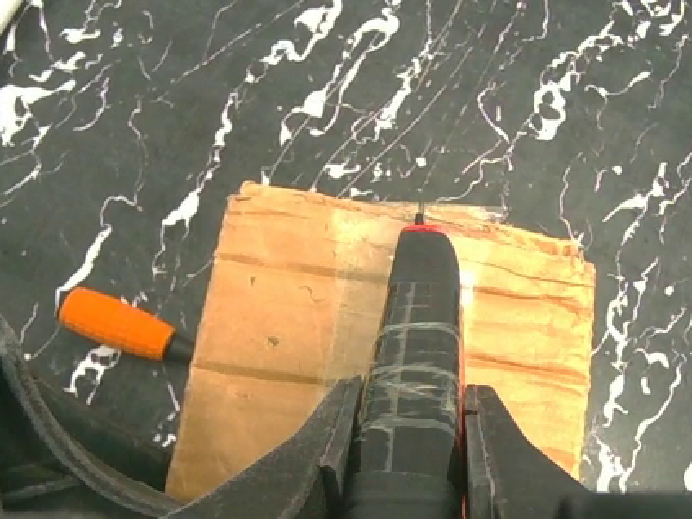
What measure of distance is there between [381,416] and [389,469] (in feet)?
0.037

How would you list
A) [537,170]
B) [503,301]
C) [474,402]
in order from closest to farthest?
1. [474,402]
2. [503,301]
3. [537,170]

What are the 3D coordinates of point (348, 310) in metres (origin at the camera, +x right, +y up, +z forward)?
(0.002, -0.017, 0.236)

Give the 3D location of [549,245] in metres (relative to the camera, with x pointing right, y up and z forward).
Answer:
(0.068, 0.005, 0.230)

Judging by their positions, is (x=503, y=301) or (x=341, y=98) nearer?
(x=503, y=301)

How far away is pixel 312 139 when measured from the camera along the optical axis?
482 millimetres

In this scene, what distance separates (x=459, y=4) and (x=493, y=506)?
477 mm

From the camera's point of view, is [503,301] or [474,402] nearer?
[474,402]

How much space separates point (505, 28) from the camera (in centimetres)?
49.9

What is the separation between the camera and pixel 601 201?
469mm

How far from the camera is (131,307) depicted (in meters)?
0.443

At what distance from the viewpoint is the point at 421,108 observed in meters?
0.486

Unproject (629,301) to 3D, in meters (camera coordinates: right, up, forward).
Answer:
(0.190, -0.027, 0.453)

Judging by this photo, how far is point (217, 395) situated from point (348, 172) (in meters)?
0.267

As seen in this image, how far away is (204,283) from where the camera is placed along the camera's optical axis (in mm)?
460

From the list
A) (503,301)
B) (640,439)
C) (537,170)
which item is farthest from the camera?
(537,170)

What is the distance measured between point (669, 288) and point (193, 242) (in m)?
0.315

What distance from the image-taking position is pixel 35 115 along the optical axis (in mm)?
487

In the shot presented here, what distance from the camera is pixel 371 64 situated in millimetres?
494

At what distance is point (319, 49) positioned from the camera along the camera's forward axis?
0.496m

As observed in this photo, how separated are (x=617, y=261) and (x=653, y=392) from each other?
91 millimetres

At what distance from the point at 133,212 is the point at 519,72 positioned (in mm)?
273
